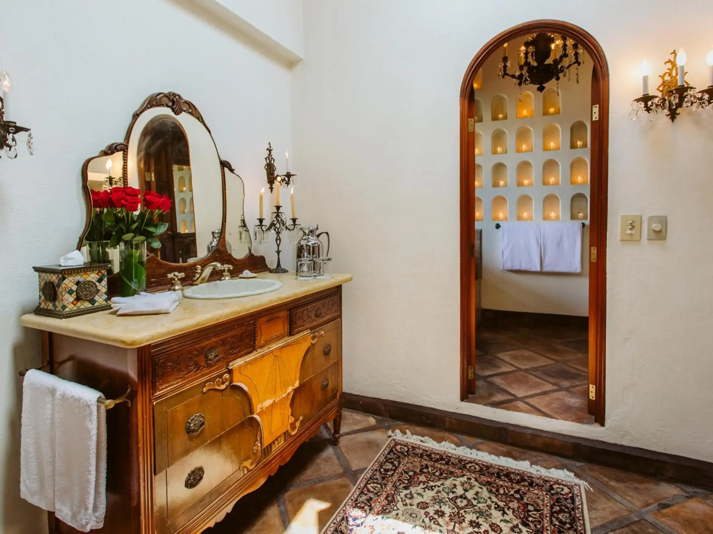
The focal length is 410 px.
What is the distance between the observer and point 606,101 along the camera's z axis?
1990 millimetres

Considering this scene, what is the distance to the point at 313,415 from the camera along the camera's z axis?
6.69ft

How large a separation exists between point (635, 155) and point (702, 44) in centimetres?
52

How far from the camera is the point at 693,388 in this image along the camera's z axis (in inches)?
76.2

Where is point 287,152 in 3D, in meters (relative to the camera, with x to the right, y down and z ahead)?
(-0.47, -0.78, 2.77)

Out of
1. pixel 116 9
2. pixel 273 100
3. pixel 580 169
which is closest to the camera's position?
pixel 116 9

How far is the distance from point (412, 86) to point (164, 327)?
1.97 meters

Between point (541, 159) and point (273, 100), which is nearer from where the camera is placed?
point (273, 100)

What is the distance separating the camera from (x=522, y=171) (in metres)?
4.36

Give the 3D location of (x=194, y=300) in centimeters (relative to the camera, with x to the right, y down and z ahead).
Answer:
(-63, 13, 160)

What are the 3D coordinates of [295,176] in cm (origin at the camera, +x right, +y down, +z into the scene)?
(-42, -61, 277)

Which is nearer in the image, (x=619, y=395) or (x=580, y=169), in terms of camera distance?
(x=619, y=395)

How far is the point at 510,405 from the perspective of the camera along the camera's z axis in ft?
8.03

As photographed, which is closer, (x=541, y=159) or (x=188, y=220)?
(x=188, y=220)

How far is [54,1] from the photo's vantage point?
1.48 metres

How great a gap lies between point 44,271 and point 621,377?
2.53 meters

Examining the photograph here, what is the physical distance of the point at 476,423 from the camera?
92.3 inches

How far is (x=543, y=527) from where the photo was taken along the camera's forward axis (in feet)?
5.31

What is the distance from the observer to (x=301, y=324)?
6.23ft

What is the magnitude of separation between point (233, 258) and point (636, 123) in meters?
2.13

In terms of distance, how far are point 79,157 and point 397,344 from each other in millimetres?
1910

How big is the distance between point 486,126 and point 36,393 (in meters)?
4.44

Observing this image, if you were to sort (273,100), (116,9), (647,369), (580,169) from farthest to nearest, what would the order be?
(580,169) > (273,100) > (647,369) > (116,9)
